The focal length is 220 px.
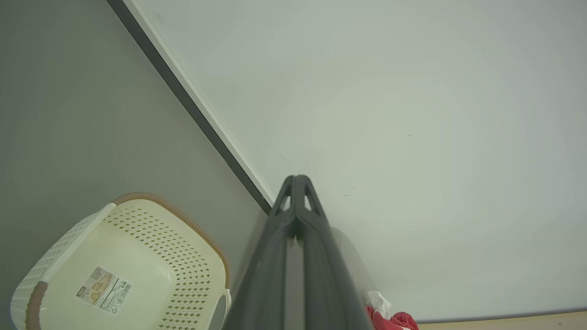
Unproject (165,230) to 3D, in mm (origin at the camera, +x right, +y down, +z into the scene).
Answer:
(-260, 110, 439)

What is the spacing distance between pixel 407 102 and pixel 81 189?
0.764m

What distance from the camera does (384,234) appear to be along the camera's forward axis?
0.900 meters

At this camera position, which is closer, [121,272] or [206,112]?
[121,272]

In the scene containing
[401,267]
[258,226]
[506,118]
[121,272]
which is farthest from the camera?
[401,267]

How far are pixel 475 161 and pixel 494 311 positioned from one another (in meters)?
1.098

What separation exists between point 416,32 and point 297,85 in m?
0.299

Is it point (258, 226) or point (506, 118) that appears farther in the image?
point (258, 226)

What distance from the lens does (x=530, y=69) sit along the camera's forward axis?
0.489 meters

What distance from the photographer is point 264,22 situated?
515 millimetres

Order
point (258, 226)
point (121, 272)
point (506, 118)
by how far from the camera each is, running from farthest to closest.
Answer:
point (258, 226), point (506, 118), point (121, 272)

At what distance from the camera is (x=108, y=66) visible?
1.661ft

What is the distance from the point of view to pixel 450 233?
849mm

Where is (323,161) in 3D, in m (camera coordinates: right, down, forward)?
(0.093, -0.047, 0.726)

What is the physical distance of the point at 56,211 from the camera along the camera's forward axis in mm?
369

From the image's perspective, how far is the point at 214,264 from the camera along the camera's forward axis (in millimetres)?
499

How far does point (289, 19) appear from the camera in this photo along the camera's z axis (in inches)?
19.89

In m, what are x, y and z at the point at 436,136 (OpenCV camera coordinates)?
(0.402, -0.113, 0.628)

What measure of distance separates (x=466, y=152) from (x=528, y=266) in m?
0.728

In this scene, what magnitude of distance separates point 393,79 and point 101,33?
2.378ft

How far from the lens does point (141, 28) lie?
21.40 inches

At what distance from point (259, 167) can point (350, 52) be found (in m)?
0.442

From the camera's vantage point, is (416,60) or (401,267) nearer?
(416,60)
